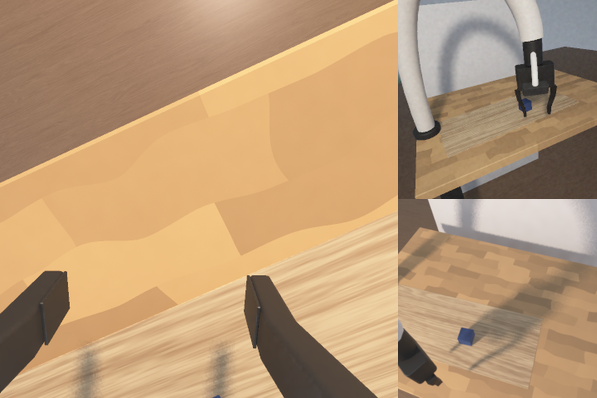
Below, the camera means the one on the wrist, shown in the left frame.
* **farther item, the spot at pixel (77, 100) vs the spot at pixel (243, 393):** The spot at pixel (77, 100)
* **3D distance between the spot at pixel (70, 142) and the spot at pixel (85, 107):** 13.3 cm
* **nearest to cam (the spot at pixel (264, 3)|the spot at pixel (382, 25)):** The spot at pixel (382, 25)
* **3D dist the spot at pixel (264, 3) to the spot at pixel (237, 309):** 103.5 cm
